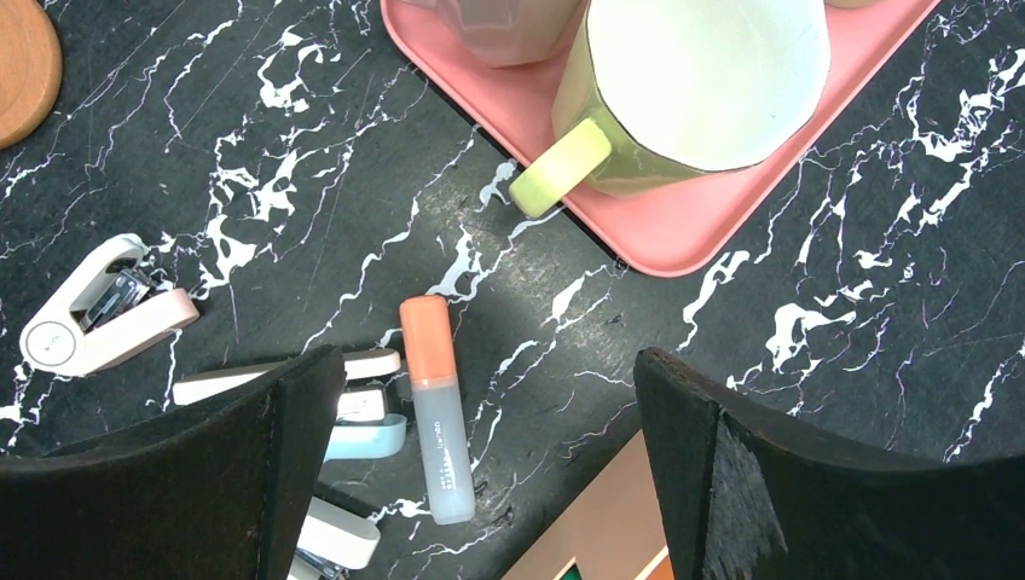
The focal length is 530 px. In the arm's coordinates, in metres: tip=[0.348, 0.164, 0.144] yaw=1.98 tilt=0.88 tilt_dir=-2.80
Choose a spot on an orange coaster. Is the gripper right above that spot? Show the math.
Orange coaster: pixel (30, 47)
Where the gripper would land: (477, 330)
Error right in the picture ≈ -0.211 m
Error up in the picture ≈ 0.139 m
Picture right, in the arm's axes = (cos(yaw), sin(yaw)) = (cos(1.98), sin(1.98)) = (-0.398, 0.917)
Picture up, in the arm's axes = (-sin(yaw), cos(yaw)) = (-0.917, -0.398)
Move = error right · picture right + error up · picture up = -0.211 · (-0.398, 0.917) + 0.139 · (-0.917, -0.398) = (-0.043, -0.249) m
New position = tip + move = (0.348, 0.164) + (-0.043, -0.249) = (0.305, -0.085) m
Distance to move = √((-0.043)² + (-0.249)²) = 0.253 m
Lined up (within 0.02 m)? 0.253 ≥ 0.02, so no
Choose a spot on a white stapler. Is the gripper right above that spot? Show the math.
White stapler: pixel (97, 323)
Where the gripper would land: (477, 330)
Error right in the picture ≈ -0.177 m
Error up in the picture ≈ 0.007 m
Picture right, in the arm's axes = (cos(yaw), sin(yaw)) = (cos(1.98), sin(1.98)) = (-0.398, 0.917)
Picture up, in the arm's axes = (-sin(yaw), cos(yaw)) = (-0.917, -0.398)
Move = error right · picture right + error up · picture up = -0.177 · (-0.398, 0.917) + 0.007 · (-0.917, -0.398) = (0.064, -0.165) m
New position = tip + move = (0.348, 0.164) + (0.064, -0.165) = (0.412, -0.001) m
Distance to move = √(0.064² + (-0.165)²) = 0.177 m
Lined up (within 0.02 m)? 0.177 ≥ 0.02, so no
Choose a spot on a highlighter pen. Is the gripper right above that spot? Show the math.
Highlighter pen: pixel (424, 308)
Where the gripper would land: (477, 330)
Error right in the picture ≈ -0.026 m
Error up in the picture ≈ 0.012 m
Picture right, in the arm's axes = (cos(yaw), sin(yaw)) = (cos(1.98), sin(1.98)) = (-0.398, 0.917)
Picture up, in the arm's axes = (-sin(yaw), cos(yaw)) = (-0.917, -0.398)
Move = error right · picture right + error up · picture up = -0.026 · (-0.398, 0.917) + 0.012 · (-0.917, -0.398) = (-0.001, -0.029) m
New position = tip + move = (0.348, 0.164) + (-0.001, -0.029) = (0.347, 0.135) m
Distance to move = √((-0.001)² + (-0.029)²) = 0.029 m
Lined up (within 0.02 m)? 0.029 ≥ 0.02, so no
